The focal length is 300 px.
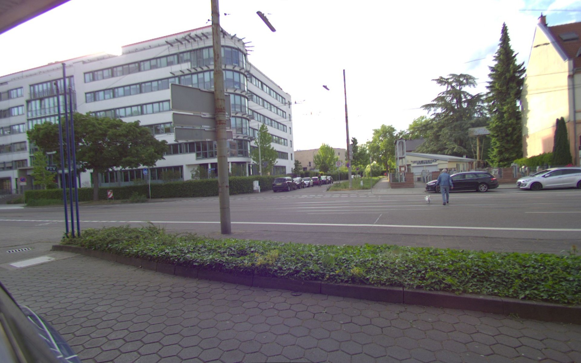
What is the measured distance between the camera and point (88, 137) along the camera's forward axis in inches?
1392

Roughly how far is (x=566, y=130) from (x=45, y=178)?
61.0 m

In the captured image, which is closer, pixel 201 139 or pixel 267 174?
pixel 201 139

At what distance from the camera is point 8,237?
11.9 meters

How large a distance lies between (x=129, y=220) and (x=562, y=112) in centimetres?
3646

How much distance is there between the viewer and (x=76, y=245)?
7586mm

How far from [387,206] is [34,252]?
1364cm

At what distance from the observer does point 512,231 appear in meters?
8.26

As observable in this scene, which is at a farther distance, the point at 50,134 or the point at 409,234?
the point at 50,134

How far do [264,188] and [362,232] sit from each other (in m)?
27.6

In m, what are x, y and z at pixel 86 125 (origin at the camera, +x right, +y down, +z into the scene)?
(-19.85, -5.30, 30.09)

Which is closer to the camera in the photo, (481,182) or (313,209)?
(313,209)

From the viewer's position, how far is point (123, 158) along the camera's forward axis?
31.5 meters

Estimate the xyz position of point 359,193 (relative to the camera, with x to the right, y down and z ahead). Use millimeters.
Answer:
(6679, 1124, 27322)

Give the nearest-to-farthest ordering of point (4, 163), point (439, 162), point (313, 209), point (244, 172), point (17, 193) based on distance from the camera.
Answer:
point (313, 209), point (244, 172), point (439, 162), point (17, 193), point (4, 163)

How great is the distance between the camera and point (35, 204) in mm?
34289

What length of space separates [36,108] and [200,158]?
31.1 meters

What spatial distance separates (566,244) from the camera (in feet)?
20.4

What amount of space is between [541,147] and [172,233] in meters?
38.8

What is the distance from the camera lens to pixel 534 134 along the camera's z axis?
111 ft

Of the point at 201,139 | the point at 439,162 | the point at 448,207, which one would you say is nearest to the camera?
the point at 201,139

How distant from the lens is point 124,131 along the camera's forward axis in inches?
1184

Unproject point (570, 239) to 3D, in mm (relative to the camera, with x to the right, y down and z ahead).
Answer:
(6314, 1271, 6708)
